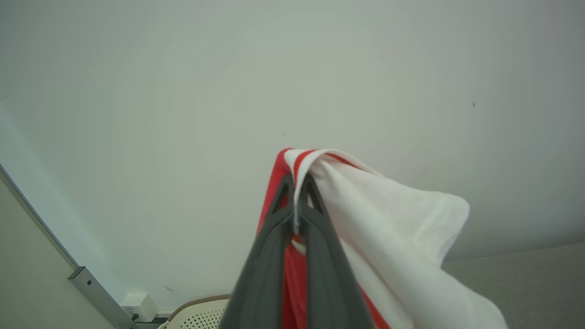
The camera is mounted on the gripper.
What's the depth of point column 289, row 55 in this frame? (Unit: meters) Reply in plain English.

0.367 meters or so.

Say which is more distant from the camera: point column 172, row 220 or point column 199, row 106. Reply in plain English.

It would be point column 172, row 220.

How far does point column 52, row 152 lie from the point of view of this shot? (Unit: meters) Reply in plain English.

Maybe 0.461 meters.

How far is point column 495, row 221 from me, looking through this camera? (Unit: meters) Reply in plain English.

About 0.434 meters.

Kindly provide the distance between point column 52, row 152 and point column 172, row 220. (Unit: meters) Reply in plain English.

0.298 meters

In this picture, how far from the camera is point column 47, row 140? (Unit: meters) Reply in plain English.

Depth: 0.452 meters.

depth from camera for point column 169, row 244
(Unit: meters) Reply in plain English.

About 0.514 meters from the camera.

